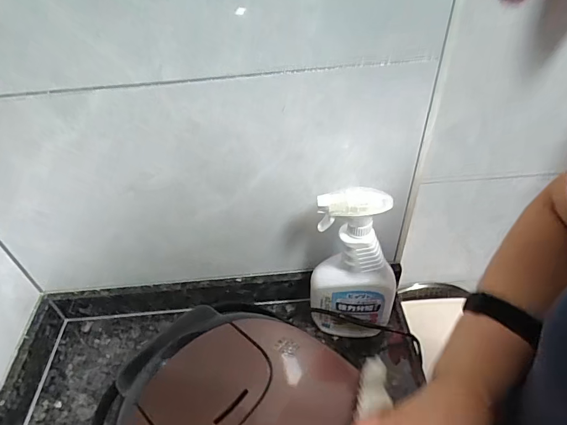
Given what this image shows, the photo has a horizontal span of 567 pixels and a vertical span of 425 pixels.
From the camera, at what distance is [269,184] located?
0.512 metres

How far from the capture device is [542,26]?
625 mm

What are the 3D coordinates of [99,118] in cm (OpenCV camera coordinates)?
(-20.4, -10.5, 42.8)

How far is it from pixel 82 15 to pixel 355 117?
295 mm

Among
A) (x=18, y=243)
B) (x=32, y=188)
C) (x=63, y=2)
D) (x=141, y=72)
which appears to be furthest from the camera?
(x=18, y=243)

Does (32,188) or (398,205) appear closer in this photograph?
(32,188)

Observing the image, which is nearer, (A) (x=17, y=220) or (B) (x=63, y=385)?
(A) (x=17, y=220)

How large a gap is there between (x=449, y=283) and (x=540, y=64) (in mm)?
667

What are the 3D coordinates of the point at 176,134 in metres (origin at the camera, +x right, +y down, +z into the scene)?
(-0.125, -0.091, 0.450)

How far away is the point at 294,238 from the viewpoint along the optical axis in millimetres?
588

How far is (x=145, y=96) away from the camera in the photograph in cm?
41.4

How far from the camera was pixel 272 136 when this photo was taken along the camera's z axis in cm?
46.1

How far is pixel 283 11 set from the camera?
1.244 ft

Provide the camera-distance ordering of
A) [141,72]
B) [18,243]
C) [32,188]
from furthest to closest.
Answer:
[18,243] > [32,188] > [141,72]

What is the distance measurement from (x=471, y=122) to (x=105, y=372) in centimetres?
77.5

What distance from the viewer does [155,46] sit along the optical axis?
377mm

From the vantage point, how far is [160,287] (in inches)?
25.04

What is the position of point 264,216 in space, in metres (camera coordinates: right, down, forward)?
(-0.027, 0.006, 0.553)

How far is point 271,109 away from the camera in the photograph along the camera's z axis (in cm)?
43.4

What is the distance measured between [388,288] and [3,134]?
513 millimetres

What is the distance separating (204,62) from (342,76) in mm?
145

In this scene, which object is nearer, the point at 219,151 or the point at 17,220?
the point at 219,151

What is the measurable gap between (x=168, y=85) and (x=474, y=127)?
598mm
